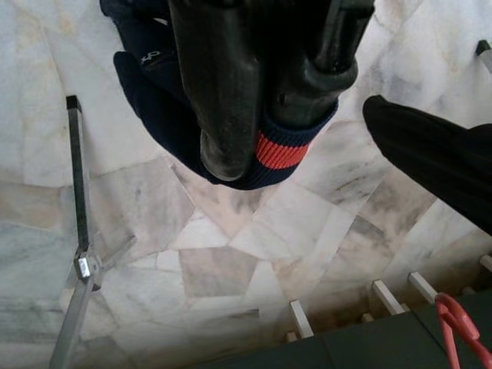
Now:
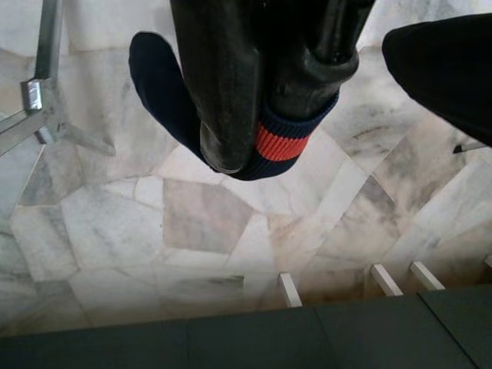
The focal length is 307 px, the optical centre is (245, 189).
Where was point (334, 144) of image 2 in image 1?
[320, 198]
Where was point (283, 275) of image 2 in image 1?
[293, 303]
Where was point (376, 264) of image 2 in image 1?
[376, 281]
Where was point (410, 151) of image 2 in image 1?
[389, 190]
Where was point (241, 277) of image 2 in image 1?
[257, 310]
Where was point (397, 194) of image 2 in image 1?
[384, 224]
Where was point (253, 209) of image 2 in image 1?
[258, 258]
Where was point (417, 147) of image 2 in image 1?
[395, 186]
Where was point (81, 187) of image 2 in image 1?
[112, 268]
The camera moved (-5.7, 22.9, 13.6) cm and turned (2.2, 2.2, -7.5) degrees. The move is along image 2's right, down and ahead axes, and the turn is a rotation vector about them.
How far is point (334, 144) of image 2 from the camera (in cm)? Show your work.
In image 1: (320, 198)
Lens distortion: small
Without the rotation = (320, 198) rotated by (-2.2, -2.2, 7.5) degrees = (305, 219)
Shift in y = 219 - 144 = 75 px
Pixels from centre = 219 - 189 = 30 px
Depth = (focal length * move down - pixels from centre * move ahead) / shift = (307 * 22.9 - 30 * 13.6) / 75 = (7030.3 - 408) / 75 = 6622.3 / 75 = 88.3 cm
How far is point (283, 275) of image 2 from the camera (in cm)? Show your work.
In image 1: (293, 303)
Lens distortion: small
Without the rotation = (293, 303) rotated by (-2.2, -2.2, 7.5) degrees = (265, 321)
Shift in y = 321 - 275 = 46 px
Pixels from centre = 321 - 189 = 132 px
Depth = (focal length * move down - pixels from centre * move ahead) / shift = (307 * 22.9 - 132 * 13.6) / 46 = (7030.3 - 1795.2) / 46 = 5235.1 / 46 = 113.8 cm
